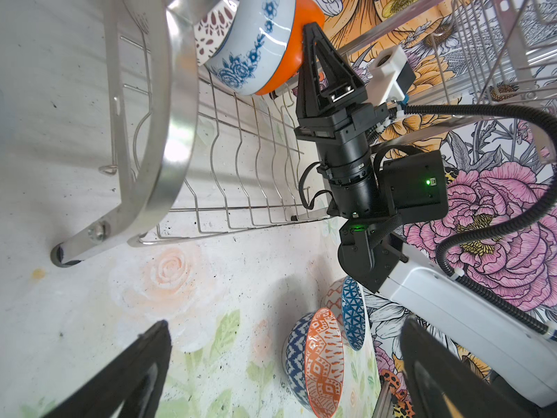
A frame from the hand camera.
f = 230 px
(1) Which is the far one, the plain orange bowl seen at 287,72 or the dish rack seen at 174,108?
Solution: plain orange bowl
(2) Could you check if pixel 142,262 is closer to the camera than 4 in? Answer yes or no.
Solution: no
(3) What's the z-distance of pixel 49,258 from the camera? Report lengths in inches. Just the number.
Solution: 6.2
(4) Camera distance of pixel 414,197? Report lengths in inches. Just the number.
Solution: 9.9
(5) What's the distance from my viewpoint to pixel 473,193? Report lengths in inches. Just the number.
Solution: 23.5
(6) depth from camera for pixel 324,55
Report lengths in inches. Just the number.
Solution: 9.3
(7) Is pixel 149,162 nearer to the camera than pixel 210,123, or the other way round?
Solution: pixel 149,162
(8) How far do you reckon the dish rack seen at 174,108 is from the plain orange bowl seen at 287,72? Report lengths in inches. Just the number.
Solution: 7.3
